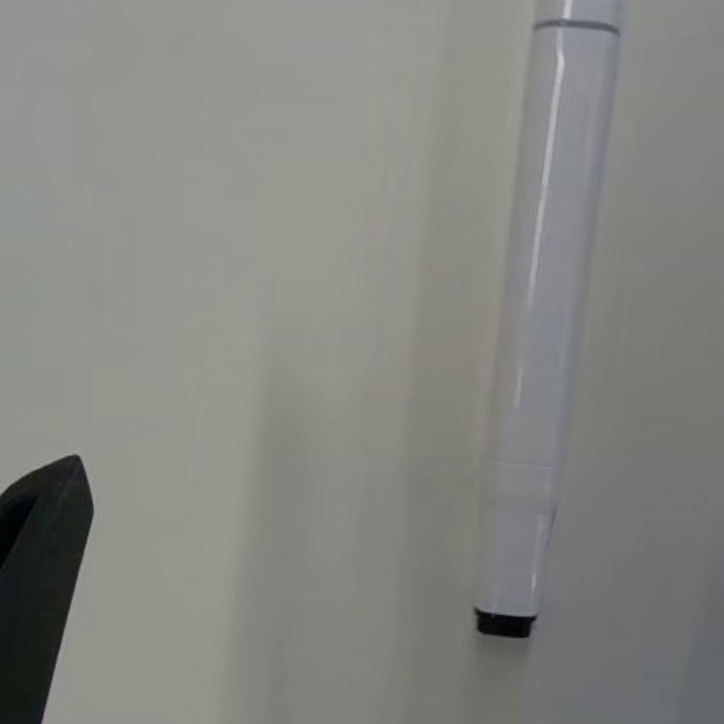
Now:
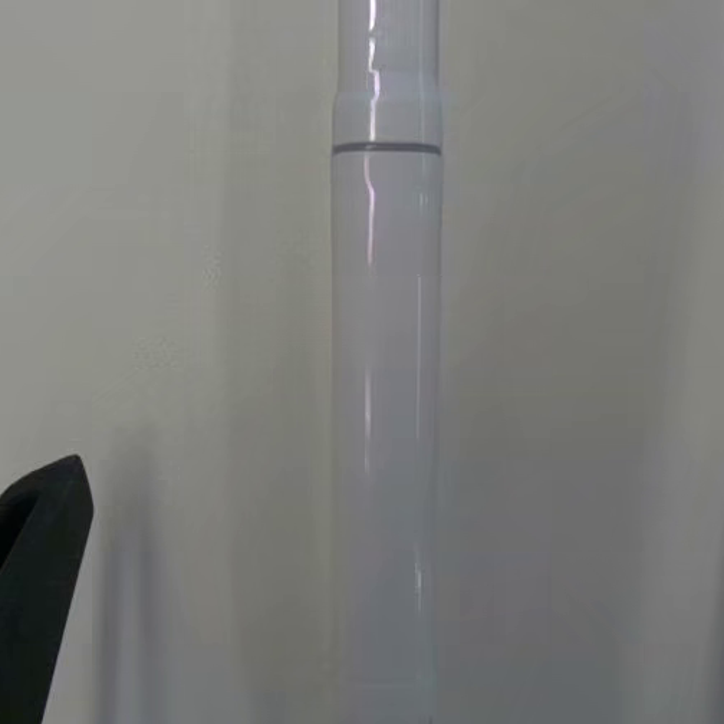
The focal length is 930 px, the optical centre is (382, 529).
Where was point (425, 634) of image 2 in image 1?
[560, 426]
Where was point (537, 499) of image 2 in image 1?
[664, 333]
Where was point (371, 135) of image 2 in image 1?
[565, 14]
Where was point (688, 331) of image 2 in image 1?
out of view
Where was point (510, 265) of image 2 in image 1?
[664, 136]
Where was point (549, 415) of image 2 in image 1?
[681, 264]
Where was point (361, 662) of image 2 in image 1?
[506, 441]
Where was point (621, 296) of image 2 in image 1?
out of view
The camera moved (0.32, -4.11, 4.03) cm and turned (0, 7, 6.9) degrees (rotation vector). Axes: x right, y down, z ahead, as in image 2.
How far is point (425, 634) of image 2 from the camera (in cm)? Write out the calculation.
Same point in image 1: (560, 426)
Lens distortion: small
With the camera's turn undone = (560, 426) rotated by (0, -7, -6.9) degrees = (431, 414)
Disparity in y = 414 - 634 = -220 px
Pixels from centre = 414 - 529 = -115 px
Depth = (focal length * move down - pixels from centre * move ahead) / disparity = (930 * (-4.11) - (-115) * 4.03) / (-220) = (-3822.3 - (-463.45)) / (-220) = -3358.85 / (-220) = 15.3 cm
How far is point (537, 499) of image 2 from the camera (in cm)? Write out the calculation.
Same point in image 1: (664, 333)
Lens distortion: small
With the camera's turn undone = (664, 333) rotated by (0, -7, -6.9) degrees = (519, 313)
Disparity in y = 313 - 499 = -186 px
Pixels from centre = 313 - 529 = -216 px
Depth = (focal length * move down - pixels from centre * move ahead) / disparity = (930 * (-4.11) - (-216) * 4.03) / (-186) = (-3822.3 - (-870.48)) / (-186) = -2951.82 / (-186) = 15.9 cm
